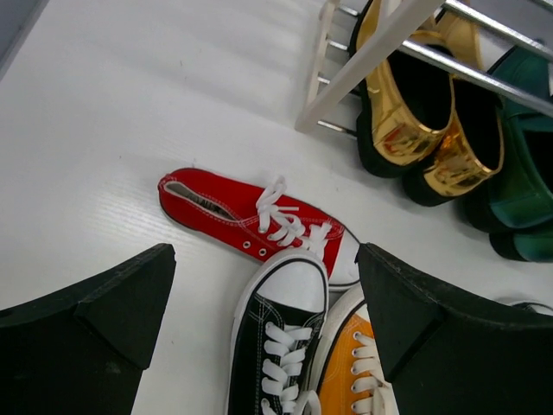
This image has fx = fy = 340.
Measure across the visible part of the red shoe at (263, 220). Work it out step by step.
True span ≈ 9.8 cm
Opposite edges: (248, 254), (283, 178)
Span in pixels = √((283 − 248)² + (254 − 178)²) = 84 px
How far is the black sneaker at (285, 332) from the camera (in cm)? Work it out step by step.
True span ≈ 8.8 cm
Opposite edges: (232, 329), (320, 335)
Span in pixels = √((320 − 232)² + (335 − 329)²) = 88 px
Depth = focal length × true span / span in pixels = 340 × 8.8 / 88 = 34.0 cm
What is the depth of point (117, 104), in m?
0.372
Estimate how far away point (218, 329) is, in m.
0.369
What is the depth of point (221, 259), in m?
0.381
